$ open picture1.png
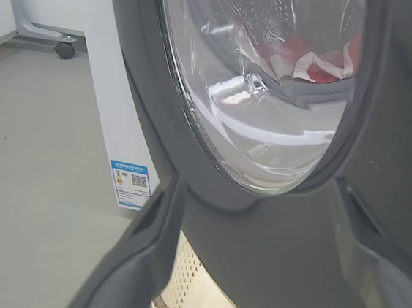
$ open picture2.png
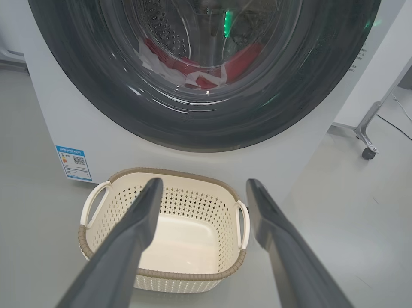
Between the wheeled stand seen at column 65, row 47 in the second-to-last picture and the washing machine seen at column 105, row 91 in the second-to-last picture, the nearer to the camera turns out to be the washing machine.
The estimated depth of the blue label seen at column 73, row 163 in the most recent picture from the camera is 516 millimetres.
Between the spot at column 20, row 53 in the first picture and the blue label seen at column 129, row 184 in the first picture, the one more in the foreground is the blue label seen at column 129, row 184 in the first picture.
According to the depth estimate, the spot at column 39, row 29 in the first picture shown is 1271 millimetres from the camera.
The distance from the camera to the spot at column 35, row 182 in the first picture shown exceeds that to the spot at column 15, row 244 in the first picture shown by 126 millimetres.
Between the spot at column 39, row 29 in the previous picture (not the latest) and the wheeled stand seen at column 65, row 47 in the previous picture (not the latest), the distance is 91 millimetres.
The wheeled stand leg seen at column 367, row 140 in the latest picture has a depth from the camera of 1032 millimetres.
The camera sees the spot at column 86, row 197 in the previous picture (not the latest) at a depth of 759 millimetres.
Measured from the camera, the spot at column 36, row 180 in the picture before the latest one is 800 millimetres away.
